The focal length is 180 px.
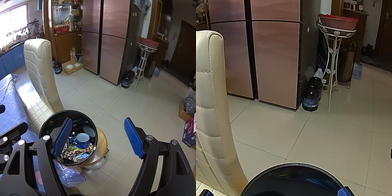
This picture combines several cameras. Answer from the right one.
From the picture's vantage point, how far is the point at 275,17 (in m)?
1.213

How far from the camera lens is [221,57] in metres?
0.271

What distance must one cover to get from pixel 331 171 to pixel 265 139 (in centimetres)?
55.1

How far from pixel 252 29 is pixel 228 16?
0.251 meters

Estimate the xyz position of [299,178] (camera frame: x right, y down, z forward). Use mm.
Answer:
(15, 182, 373)

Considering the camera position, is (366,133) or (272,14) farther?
(366,133)

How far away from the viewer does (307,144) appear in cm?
131.1

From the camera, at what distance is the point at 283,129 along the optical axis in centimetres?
143.5

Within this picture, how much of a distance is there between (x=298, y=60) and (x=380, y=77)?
1758 mm

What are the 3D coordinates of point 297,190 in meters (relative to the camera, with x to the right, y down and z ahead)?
(0.012, 0.232, 0.406)

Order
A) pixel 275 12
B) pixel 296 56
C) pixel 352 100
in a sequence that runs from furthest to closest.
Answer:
pixel 352 100
pixel 296 56
pixel 275 12

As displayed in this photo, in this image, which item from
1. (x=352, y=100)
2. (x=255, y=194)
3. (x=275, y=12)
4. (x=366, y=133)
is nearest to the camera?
(x=255, y=194)

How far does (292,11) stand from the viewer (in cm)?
115.4

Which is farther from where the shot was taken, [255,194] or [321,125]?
[321,125]

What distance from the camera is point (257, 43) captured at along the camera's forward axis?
139.1cm

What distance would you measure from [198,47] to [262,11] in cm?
113.8

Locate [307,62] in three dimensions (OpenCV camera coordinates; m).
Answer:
(0.125, -0.326, 1.596)

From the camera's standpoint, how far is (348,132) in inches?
57.26

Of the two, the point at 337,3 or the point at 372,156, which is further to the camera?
the point at 337,3

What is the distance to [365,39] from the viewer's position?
3533mm

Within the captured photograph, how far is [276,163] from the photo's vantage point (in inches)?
45.16

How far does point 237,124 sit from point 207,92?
125.7 cm

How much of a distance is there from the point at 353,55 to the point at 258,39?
1092 millimetres
